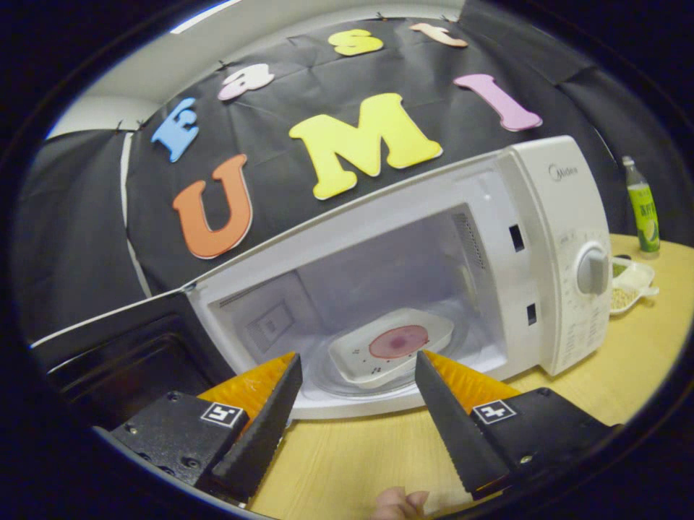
camera range gap pixel (405, 118) over pixel (403, 384) - 277 millimetres
depth of pixel (298, 136) - 556 millimetres
camera depth of pixel (531, 354) - 163 millimetres
shallower of pixel (212, 183) and pixel (278, 426) - Pixel (278, 426)
measured distance pixel (212, 183) to pixel (403, 384) - 741 millimetres
sensor-to-pixel (359, 414) distance - 225 millimetres
Euclidean pixel (531, 354)–pixel (298, 136) - 720 millimetres
